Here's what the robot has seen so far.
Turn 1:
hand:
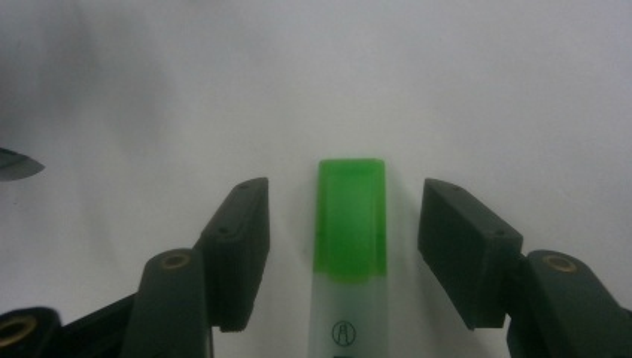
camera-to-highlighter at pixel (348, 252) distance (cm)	10.9
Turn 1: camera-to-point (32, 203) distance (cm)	15.1
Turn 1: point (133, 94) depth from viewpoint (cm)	16.0
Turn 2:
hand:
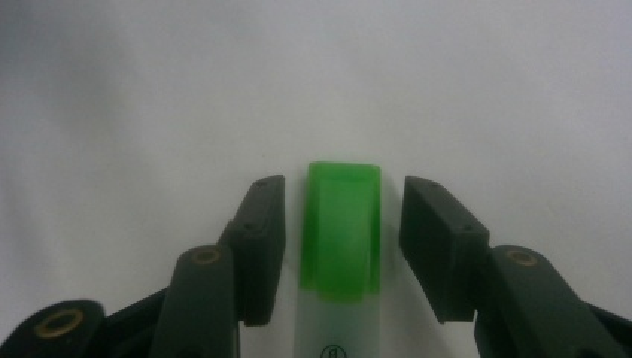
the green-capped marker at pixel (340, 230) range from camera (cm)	9.9
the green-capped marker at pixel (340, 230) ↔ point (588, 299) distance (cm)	8.9
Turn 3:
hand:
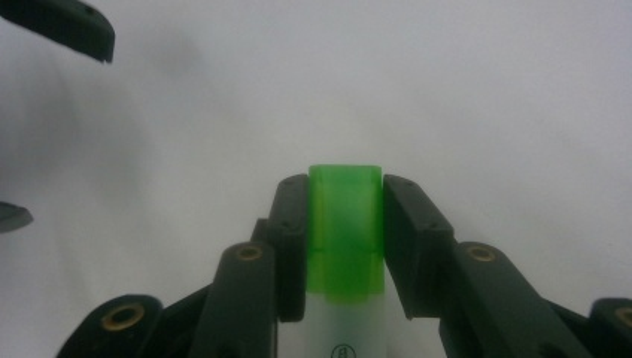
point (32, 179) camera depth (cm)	17.6
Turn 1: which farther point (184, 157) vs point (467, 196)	point (184, 157)
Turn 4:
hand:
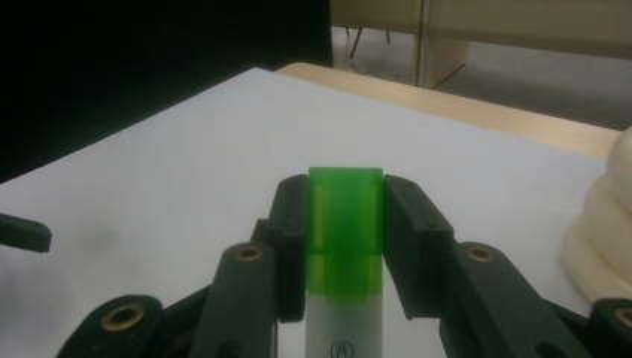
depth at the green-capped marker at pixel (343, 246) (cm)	9.1
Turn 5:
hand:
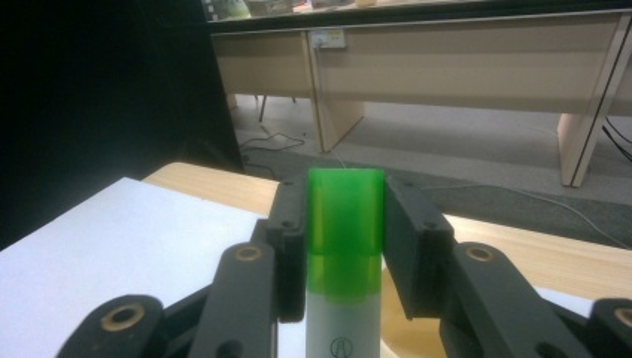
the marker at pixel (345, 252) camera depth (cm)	9.2
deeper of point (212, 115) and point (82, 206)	point (212, 115)
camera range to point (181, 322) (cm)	6.3
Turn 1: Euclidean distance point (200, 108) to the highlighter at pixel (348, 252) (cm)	9.7
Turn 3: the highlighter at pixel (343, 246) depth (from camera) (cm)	9.1
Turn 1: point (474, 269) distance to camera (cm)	7.0
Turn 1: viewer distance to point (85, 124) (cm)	16.0
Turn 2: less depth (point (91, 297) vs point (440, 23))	point (91, 297)
